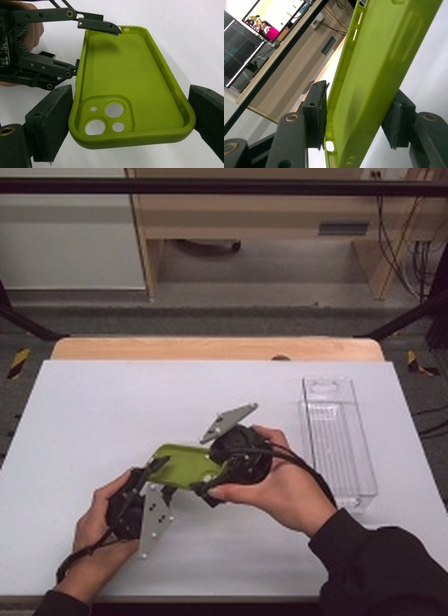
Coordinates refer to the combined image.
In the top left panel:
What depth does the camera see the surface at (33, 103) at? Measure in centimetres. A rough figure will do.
Approximately 23 cm.
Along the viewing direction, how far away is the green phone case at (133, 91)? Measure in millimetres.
Around 104 mm.
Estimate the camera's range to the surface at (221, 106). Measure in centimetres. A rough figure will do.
7 cm, roughly.
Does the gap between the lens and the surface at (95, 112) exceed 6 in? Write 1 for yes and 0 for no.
0
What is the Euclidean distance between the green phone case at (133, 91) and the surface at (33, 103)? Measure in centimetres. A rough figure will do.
Somewhere around 18 cm.
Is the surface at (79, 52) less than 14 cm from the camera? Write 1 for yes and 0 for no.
0
